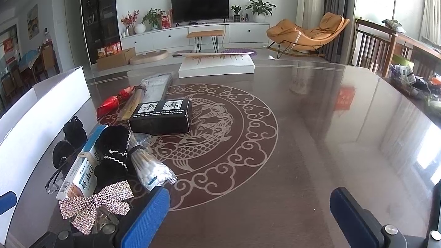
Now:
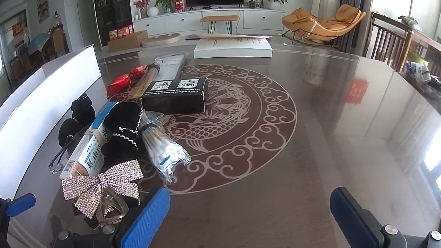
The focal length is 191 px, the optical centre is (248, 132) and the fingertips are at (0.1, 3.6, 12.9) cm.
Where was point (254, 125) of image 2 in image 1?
[237, 143]
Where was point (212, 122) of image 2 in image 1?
[197, 141]
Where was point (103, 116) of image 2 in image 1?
[94, 139]
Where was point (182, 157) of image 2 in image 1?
[168, 176]
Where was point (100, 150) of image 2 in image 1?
[93, 172]
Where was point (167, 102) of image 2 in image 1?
[154, 124]
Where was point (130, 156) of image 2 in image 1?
[121, 177]
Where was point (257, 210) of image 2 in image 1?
[242, 223]
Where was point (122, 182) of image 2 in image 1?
[115, 201]
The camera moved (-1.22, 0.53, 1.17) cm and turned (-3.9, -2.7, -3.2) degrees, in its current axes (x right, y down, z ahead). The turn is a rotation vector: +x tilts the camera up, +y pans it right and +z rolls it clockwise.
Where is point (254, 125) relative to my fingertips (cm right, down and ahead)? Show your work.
Same point in image 1: (237, 143)
Lens distortion: small
Without the rotation = (237, 143) rotated by (3.9, 2.7, 3.2) degrees = (246, 130)
Shift in x = 246 − 254 = -8 px, too small to triangulate
Depth ≈ 27.1 cm
Right of the camera = (x − centre x) × depth / focal length = (254 − 248) × 27.1 / 191 = 0.9 cm
Down from the camera = (y − centre y) × depth / focal length = (125 − 132) × 27.1 / 191 = -1.0 cm
From the fingertips = (right, down, depth) − fingertips = (0.9, -1.0, 27.1) − (0.1, 3.6, 12.9) = (0.8, -4.6, 14.2) cm
Between the fingers? no
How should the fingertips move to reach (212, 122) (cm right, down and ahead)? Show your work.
Same point in image 1: (197, 141)
Lens distortion: small
Without the rotation = (197, 141) rotated by (3.9, 2.7, 3.2) degrees = (206, 125)
Shift in x = 206 − 212 = -6 px, too small to triangulate
Depth ≈ 27.3 cm
Right of the camera = (x − centre x) × depth / focal length = (212 − 248) × 27.3 / 191 = -5.1 cm
Down from the camera = (y − centre y) × depth / focal length = (122 − 132) × 27.3 / 191 = -1.4 cm
From the fingertips = (right, down, depth) − fingertips = (-5.1, -1.4, 27.3) − (0.1, 3.6, 12.9) = (-5.2, -5.0, 14.4) cm
Between the fingers? no
